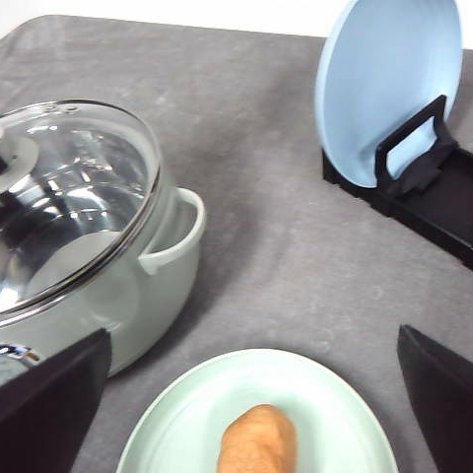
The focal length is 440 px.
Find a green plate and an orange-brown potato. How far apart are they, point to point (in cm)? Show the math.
Green plate: pixel (177, 436), depth ≈ 35.4 cm
Orange-brown potato: pixel (260, 440), depth ≈ 29.4 cm
Gap in the image plane ≈ 6.9 cm
Depth gap = 35.4 − 29.4 = 6.0 cm
Straight-line distance = √(gap in the image plane² + depth gap²) = √(6.9² + 6.0²) = 9.1 cm
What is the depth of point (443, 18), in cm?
43.9
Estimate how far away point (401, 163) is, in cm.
48.1
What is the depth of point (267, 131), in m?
0.585
